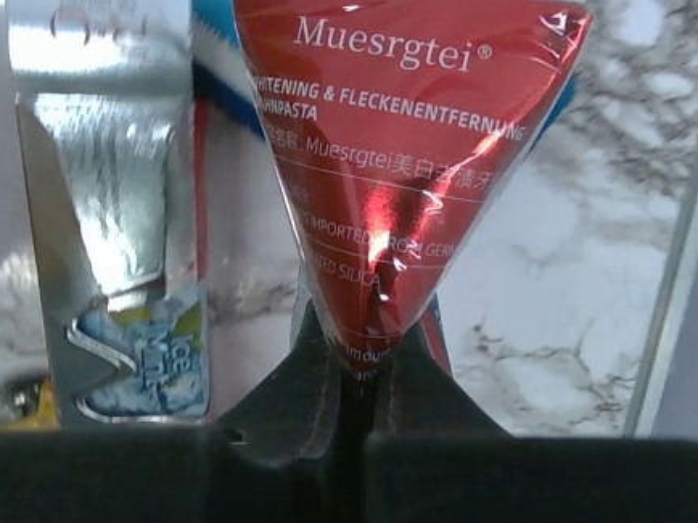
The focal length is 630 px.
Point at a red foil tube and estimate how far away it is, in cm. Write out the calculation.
Pixel: (410, 76)
Edge pixels: (242, 50), (487, 202)
Apparent span = sqrt((487 - 242)^2 + (202 - 50)^2) = 288 px
True span: about 4.4 cm
Depth = focal length * true span / apparent span = 630 * 4.4 / 288 = 9.6 cm
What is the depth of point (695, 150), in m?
0.283
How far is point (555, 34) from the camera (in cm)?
9.1
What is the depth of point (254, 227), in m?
0.240
